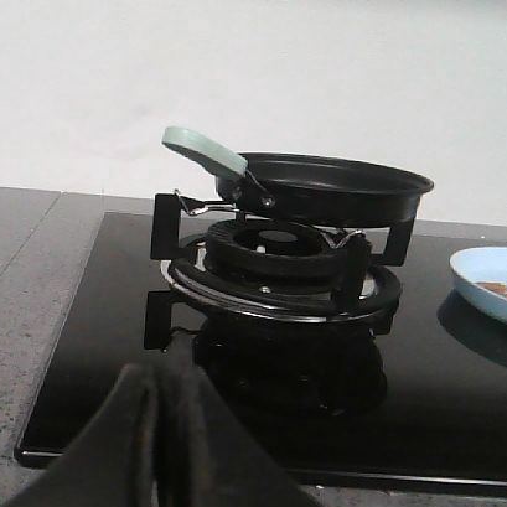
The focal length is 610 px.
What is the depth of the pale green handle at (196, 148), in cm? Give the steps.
Actual span ≈ 5.7 cm
Edges: (165, 131), (244, 174)
Apparent span = √((244 - 165)² + (174 - 131)²) = 90 px
Depth = focal length · actual span / apparent span = 610 · 5.7 / 90 = 38.6 cm
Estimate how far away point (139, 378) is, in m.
0.113
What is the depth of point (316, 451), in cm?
27.0
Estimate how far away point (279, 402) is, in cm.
30.7
